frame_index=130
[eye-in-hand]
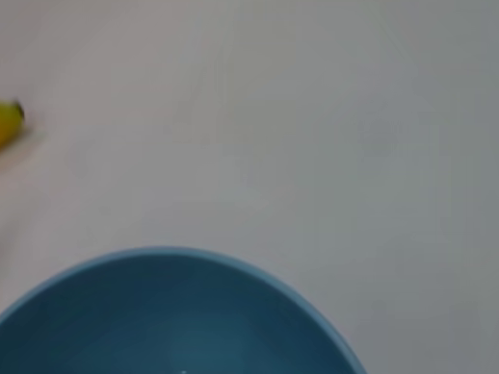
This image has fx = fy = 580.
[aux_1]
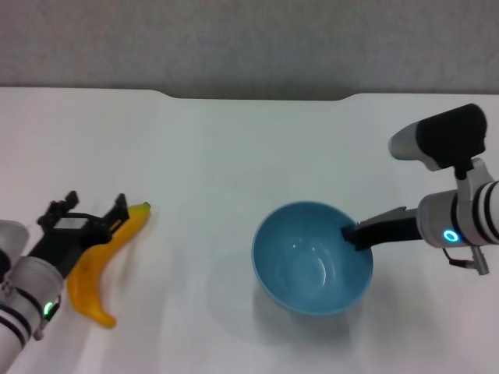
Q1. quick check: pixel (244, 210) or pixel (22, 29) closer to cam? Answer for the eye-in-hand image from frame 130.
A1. pixel (244, 210)

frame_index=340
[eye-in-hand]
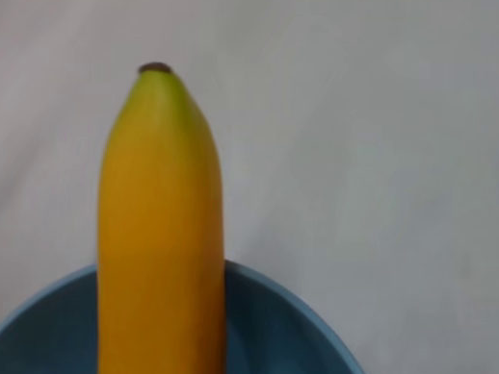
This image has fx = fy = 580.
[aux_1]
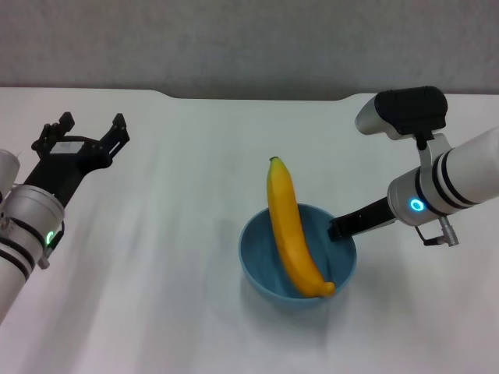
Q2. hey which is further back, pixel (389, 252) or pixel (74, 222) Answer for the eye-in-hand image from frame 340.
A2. pixel (74, 222)

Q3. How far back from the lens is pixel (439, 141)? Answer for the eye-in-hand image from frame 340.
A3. 266 mm

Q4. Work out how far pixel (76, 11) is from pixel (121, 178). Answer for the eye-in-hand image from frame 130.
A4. 188 mm

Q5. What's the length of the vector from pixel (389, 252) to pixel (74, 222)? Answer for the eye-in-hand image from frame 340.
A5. 152 mm

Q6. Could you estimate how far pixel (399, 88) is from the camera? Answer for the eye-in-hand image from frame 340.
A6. 280 mm

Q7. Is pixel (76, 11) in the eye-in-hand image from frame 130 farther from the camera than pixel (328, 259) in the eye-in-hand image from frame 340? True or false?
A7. true

